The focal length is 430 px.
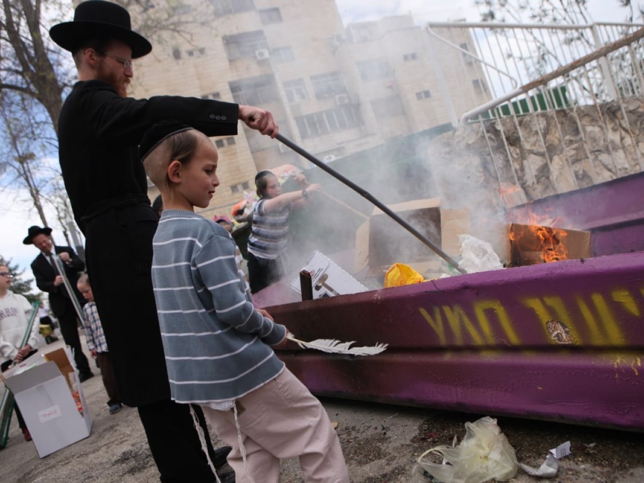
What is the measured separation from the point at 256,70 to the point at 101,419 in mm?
23957

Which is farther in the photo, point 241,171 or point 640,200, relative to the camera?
point 241,171

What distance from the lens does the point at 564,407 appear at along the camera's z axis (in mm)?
1532

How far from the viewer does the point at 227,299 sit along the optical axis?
4.38 ft

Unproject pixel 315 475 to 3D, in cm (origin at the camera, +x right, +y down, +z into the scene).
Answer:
(-2, 78, 143)

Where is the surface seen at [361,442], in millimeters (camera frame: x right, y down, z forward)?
(193, 989, 2107)

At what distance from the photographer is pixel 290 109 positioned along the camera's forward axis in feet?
78.4

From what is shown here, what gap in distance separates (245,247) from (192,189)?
4964 millimetres

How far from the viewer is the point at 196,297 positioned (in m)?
1.38

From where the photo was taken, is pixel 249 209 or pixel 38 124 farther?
pixel 38 124

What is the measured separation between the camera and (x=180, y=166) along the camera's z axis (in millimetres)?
1490

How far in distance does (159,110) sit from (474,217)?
2727 mm

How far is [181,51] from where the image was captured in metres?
18.7

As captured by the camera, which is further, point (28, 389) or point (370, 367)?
point (28, 389)

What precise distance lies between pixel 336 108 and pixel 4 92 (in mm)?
16751

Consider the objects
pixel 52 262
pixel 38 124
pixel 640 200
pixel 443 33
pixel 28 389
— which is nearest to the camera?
pixel 640 200

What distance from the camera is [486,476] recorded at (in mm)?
1522

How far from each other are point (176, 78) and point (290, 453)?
21.3m

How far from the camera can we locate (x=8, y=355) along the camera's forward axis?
14.0ft

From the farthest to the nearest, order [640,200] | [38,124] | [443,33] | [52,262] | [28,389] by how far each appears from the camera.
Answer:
[38,124] > [52,262] > [443,33] > [28,389] > [640,200]

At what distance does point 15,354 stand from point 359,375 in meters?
3.80

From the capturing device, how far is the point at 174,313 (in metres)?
1.41

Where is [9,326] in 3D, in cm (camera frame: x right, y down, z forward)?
(-323, 88, 448)
